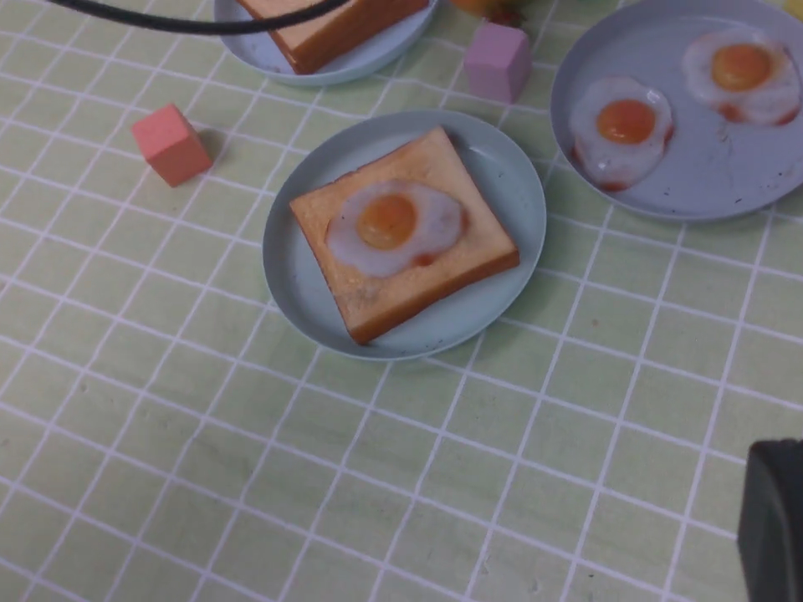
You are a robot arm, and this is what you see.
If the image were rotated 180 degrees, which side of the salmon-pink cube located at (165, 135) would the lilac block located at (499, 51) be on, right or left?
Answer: left
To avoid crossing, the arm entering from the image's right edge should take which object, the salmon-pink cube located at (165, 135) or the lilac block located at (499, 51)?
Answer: the lilac block
